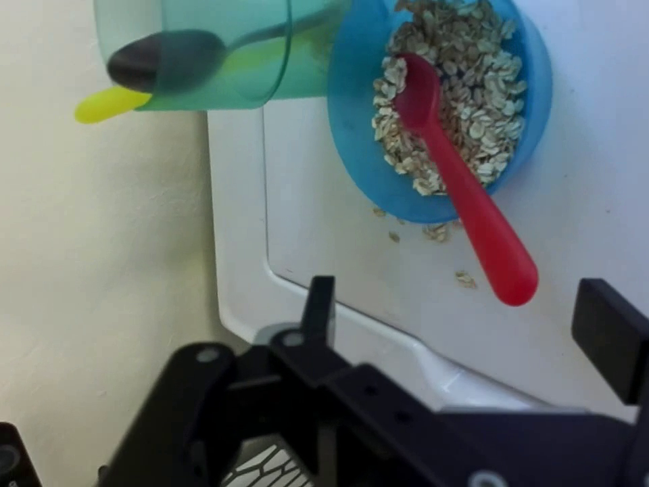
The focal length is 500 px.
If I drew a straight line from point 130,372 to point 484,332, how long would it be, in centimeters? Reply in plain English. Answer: Measured in 3D, the distance from point 130,372 to point 484,332 is 42.1cm.
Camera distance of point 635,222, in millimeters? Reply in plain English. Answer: Looking through the camera, point 635,222 is about 211mm away.
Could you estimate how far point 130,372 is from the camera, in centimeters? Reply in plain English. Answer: Point 130,372 has a depth from the camera of 56.0cm.
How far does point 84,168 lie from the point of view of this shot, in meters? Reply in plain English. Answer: Along the camera's viewing axis, point 84,168 is 0.477m out.
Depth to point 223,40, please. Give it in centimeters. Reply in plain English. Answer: The z-distance from the camera to point 223,40 is 20.4cm.
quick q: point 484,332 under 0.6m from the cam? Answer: Yes.
